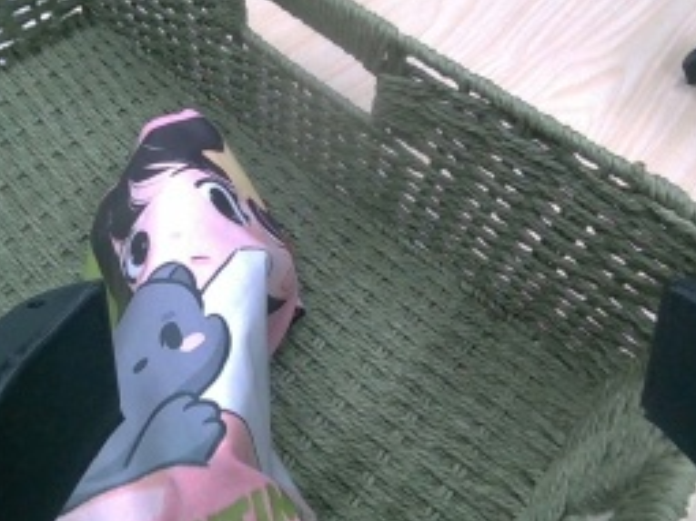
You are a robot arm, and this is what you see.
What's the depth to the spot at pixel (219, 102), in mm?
340
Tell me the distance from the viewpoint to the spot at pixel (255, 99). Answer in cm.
31.1
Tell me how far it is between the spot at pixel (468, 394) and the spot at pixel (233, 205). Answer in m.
0.133
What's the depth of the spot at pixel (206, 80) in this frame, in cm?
33.5
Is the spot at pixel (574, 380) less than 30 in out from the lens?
yep
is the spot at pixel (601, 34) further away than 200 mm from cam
yep
